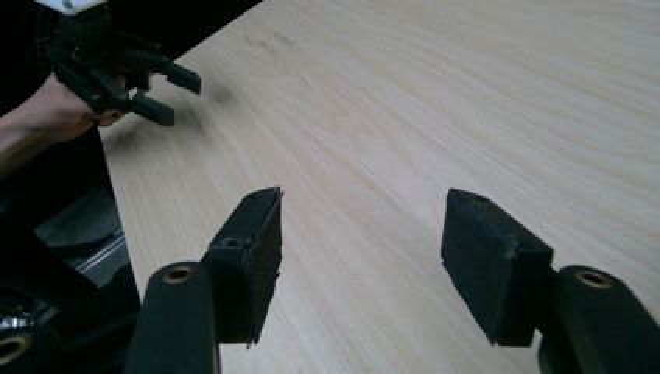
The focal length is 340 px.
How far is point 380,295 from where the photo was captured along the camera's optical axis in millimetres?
236

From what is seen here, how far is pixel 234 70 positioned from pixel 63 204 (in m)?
1.22

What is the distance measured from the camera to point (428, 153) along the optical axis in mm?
287

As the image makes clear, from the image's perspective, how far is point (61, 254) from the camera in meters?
1.21

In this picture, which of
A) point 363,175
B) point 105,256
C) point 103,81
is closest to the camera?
point 363,175

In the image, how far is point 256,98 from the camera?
1.342 feet

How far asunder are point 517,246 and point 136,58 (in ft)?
1.38

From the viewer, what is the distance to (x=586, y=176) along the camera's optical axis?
0.777 ft

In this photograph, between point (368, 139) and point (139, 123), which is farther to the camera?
point (139, 123)

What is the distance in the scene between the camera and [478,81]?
312 mm

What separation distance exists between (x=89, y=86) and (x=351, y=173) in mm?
269

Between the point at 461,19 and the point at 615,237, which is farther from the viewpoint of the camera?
the point at 461,19

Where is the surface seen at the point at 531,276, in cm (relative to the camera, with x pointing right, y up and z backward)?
(4.1, -1.8, -6.9)

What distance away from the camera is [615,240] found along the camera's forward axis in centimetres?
21.0

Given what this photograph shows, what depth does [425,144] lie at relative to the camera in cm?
29.2

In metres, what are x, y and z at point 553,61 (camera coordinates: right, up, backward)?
(0.200, 0.112, -0.301)

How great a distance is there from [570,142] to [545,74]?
0.08 m

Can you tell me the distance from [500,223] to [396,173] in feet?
0.69

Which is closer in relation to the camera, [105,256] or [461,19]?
[461,19]

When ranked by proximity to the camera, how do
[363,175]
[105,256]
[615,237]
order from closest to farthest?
[615,237] → [363,175] → [105,256]

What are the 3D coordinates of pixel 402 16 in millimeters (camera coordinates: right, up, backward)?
(88, 204, -404)

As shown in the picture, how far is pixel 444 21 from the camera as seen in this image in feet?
1.23

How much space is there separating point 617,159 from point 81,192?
1550 mm
